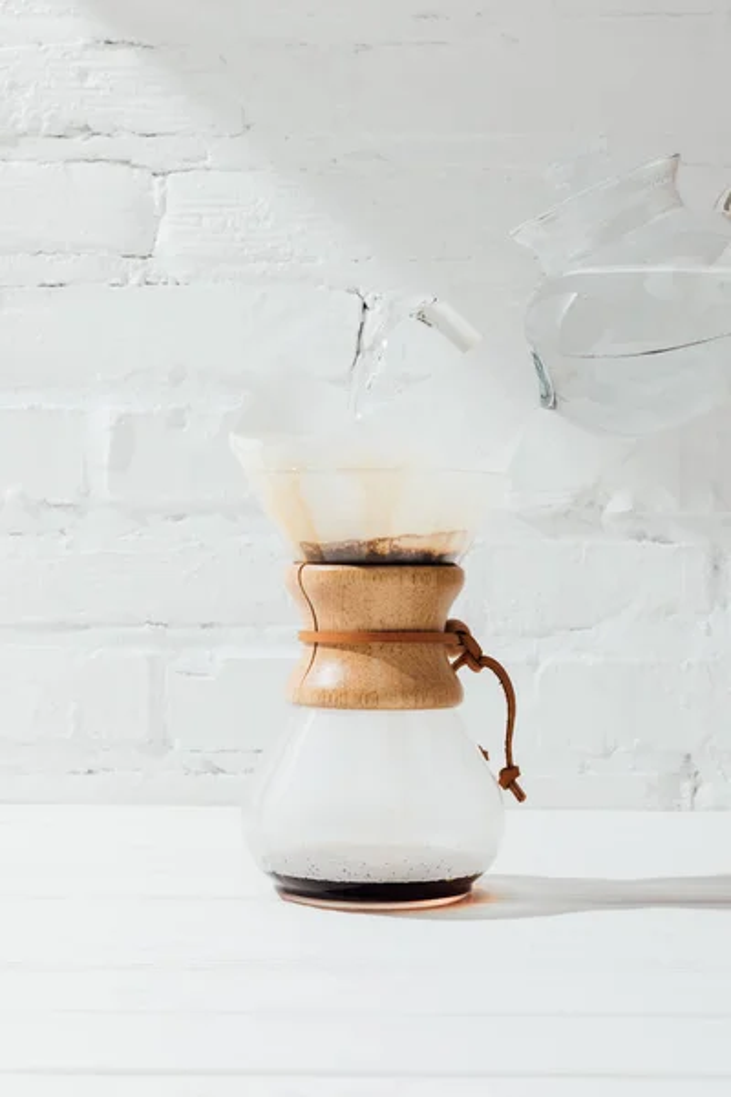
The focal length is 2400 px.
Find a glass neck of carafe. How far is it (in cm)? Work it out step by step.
Location: (602, 214)
Edges: (532, 251), (677, 172)
Size in pixels = sqrt((677 - 532)**2 + (251 - 172)**2) = 165 px
Physical size ~ 8.0 cm
Depth = focal length * physical size / size in pixels = 2400 * 8.0 / 165 = 116.4 cm
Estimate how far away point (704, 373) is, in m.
1.173
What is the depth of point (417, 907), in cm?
105.1
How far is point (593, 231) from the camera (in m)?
1.166
